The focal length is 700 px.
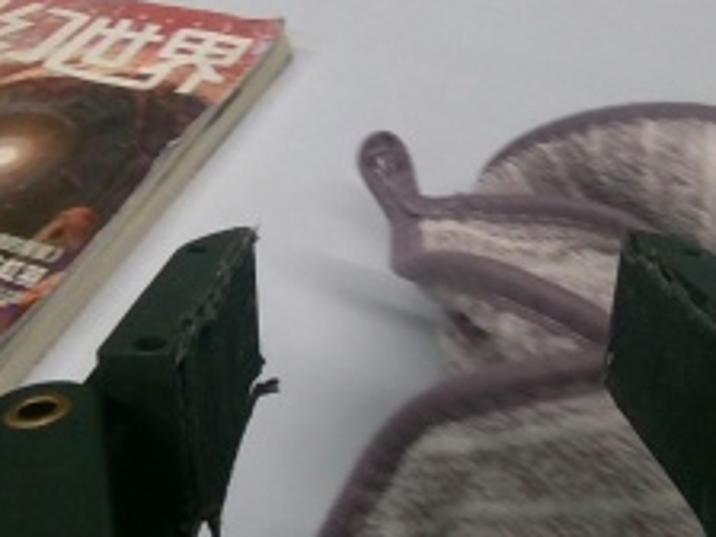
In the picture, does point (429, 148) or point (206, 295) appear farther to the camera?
point (429, 148)

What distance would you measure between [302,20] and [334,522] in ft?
0.762

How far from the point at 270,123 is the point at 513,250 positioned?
0.448ft

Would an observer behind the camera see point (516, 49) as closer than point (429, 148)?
No

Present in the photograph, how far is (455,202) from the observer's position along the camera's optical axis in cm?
19.1

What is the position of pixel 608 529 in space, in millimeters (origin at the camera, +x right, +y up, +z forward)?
(46, -47, 125)

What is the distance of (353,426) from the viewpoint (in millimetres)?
187

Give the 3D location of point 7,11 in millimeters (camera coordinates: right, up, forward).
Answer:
(-157, 116, 314)

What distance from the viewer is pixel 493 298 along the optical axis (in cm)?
14.3

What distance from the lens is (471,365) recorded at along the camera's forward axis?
0.477ft

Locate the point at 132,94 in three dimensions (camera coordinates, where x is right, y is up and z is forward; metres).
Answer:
(-0.086, 0.067, 0.267)

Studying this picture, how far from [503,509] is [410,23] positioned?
23.5 cm

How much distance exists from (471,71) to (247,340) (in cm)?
22.4

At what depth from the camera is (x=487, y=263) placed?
0.147 meters

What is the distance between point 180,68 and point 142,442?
0.230m

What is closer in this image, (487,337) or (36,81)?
(487,337)

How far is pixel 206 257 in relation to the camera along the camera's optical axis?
0.091 m

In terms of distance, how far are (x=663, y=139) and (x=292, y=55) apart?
175mm

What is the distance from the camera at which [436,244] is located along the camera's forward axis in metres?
0.174

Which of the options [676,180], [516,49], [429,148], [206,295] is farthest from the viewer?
[516,49]

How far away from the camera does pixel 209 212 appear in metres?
0.240

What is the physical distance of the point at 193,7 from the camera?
12.77 inches

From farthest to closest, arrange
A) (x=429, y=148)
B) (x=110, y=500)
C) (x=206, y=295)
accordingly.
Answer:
(x=429, y=148)
(x=206, y=295)
(x=110, y=500)
